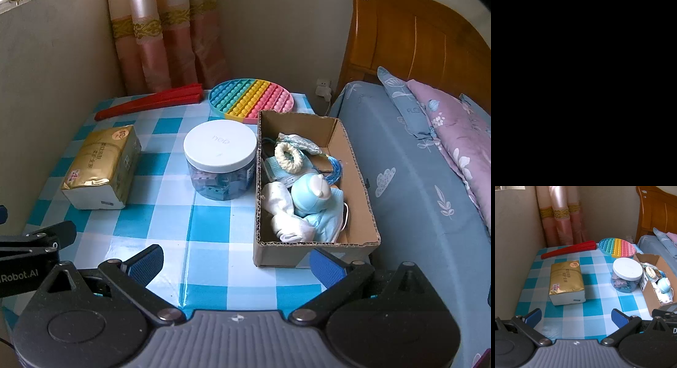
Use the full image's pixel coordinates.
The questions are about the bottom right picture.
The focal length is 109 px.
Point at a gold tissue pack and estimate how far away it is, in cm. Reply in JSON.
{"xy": [565, 282], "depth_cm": 28.8}
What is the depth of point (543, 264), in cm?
45.3
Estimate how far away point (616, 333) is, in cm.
6.6
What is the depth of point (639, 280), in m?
0.292
